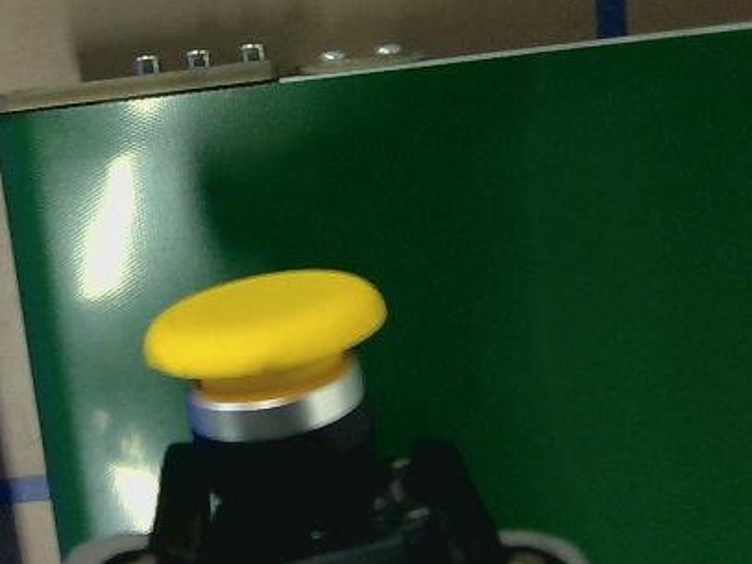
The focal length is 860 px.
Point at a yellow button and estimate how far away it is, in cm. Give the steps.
Location: (270, 333)
Endpoints: (146, 359), (385, 311)
Span in the image = √((385 − 146)² + (359 − 311)²) = 244 px
Actual span ≈ 4.2 cm
Depth = focal length × actual span ÷ span in the image = 860 × 4.2 ÷ 244 = 14.8 cm
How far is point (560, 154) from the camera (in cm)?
22.4
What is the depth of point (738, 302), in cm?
22.8
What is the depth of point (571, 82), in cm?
22.1
